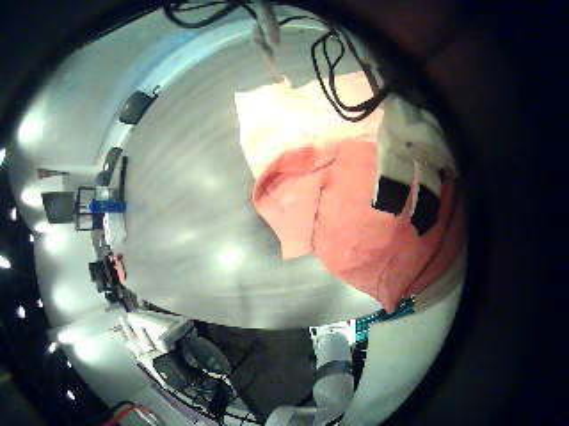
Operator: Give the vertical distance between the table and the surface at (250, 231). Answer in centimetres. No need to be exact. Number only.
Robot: 0
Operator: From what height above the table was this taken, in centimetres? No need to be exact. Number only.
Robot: 27
